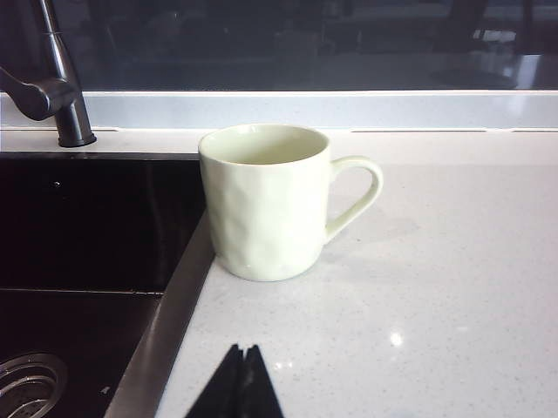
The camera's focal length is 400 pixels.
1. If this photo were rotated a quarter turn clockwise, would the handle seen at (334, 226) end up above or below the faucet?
Below
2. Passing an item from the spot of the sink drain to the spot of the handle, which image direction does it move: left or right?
Right
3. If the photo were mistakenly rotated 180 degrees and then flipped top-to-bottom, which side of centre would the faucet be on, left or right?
Right
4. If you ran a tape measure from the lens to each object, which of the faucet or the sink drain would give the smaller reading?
The sink drain
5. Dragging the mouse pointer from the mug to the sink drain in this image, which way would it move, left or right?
Left
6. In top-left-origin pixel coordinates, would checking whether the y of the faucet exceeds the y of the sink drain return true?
No
